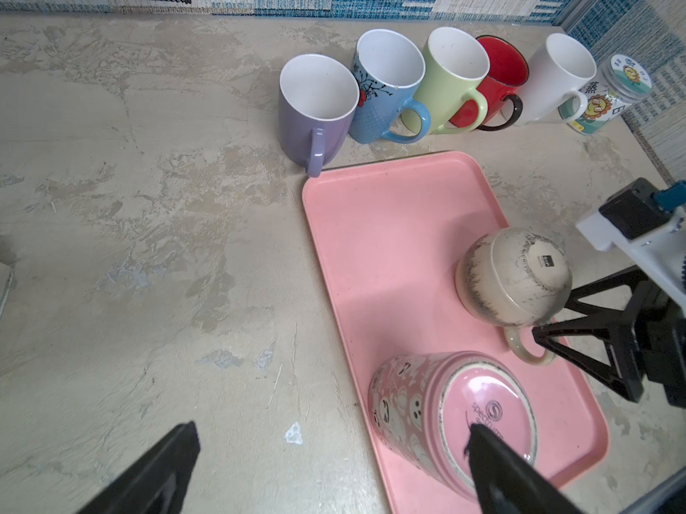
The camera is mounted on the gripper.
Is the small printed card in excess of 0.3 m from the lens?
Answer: Not found
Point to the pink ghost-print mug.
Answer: (449, 414)
